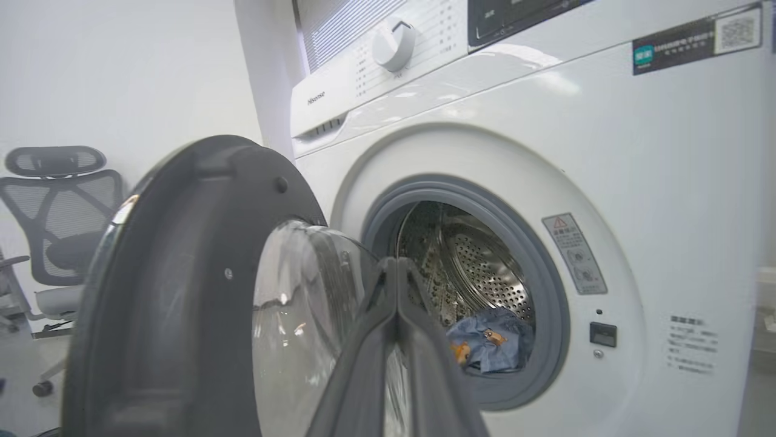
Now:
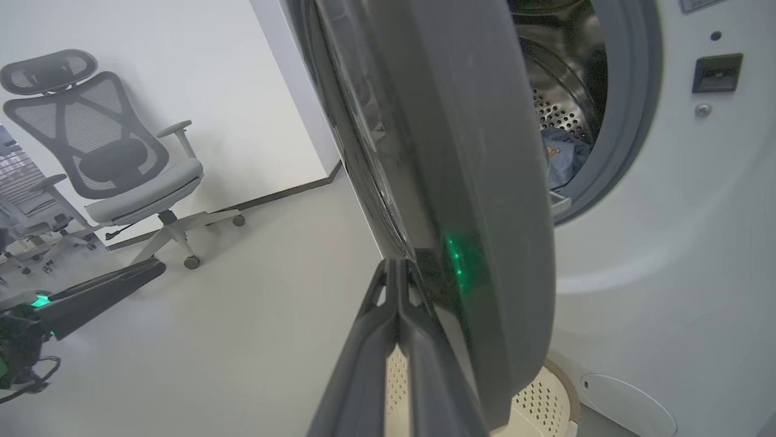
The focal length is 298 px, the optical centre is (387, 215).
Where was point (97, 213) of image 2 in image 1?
[48, 303]
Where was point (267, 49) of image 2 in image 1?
hidden
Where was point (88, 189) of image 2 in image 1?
[45, 274]
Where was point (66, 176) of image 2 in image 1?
[29, 258]
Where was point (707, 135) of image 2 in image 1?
[603, 372]
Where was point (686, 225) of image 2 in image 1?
[599, 436]
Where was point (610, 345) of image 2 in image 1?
out of view
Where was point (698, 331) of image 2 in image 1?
out of view
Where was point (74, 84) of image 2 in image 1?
[75, 174]
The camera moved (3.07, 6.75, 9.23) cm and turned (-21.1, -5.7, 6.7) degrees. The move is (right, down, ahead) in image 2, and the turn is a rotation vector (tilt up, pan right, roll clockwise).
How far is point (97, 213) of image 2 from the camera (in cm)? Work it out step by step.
Same point in image 1: (48, 303)
Lens distortion: too large to triangulate
Estimated depth ≈ 128.1 cm
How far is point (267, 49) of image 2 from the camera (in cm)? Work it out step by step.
Same point in image 1: hidden, so can't triangulate
Estimated depth ≈ 138.0 cm
